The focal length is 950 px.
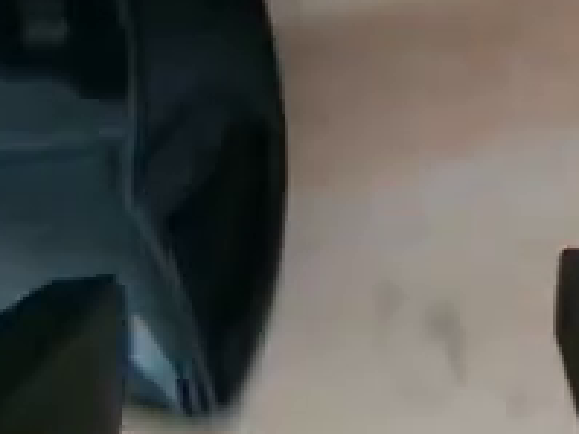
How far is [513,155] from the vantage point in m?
0.140

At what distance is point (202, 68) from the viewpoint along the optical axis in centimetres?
12.4

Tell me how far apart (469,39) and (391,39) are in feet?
0.036

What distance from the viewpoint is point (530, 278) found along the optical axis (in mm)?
151

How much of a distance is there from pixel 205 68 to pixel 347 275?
0.044 m

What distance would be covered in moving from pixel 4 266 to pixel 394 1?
0.237 feet

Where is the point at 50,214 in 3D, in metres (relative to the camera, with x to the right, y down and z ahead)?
(-0.036, -0.001, 0.142)

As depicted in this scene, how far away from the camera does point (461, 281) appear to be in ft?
0.496

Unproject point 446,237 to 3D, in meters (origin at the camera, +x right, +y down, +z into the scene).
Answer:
(0.024, 0.003, 0.147)

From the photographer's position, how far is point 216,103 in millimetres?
127

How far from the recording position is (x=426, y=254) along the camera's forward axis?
0.149 meters

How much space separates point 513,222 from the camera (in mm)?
146

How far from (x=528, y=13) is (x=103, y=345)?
0.075 meters

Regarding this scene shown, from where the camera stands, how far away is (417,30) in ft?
0.430

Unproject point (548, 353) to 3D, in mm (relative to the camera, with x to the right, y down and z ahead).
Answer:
(42, 22, 157)

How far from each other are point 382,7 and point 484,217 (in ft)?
0.121

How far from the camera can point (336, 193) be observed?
0.471ft
